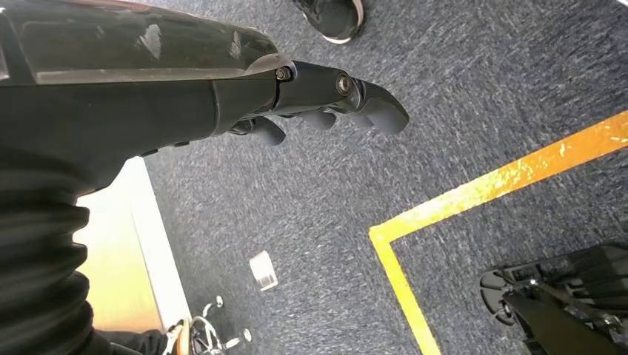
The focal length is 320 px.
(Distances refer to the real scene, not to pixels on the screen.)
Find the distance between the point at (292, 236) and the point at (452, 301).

0.499 metres

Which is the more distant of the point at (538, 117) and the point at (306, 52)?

The point at (306, 52)

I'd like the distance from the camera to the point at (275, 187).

1.036 metres

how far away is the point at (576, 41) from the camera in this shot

0.467 metres

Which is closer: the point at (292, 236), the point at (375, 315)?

The point at (375, 315)

